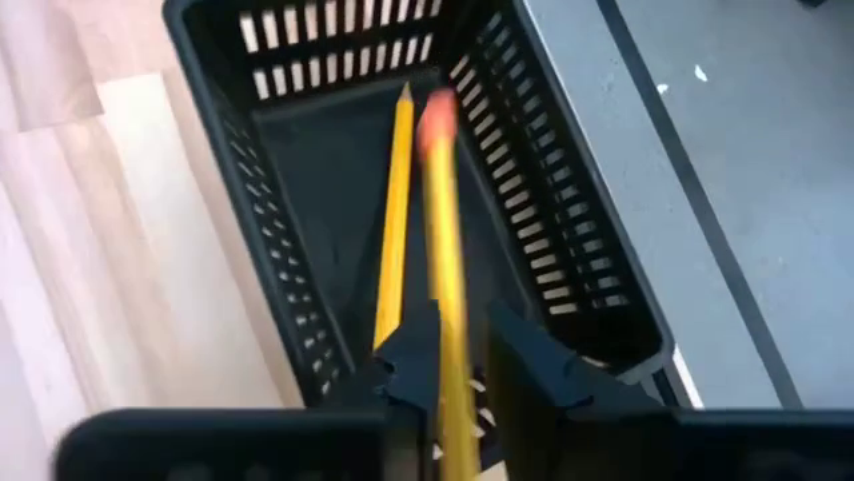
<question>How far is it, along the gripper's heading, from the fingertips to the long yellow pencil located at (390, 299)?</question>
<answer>Looks like 0.9 in.</answer>
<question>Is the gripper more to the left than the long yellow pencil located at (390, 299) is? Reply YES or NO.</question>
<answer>NO.</answer>
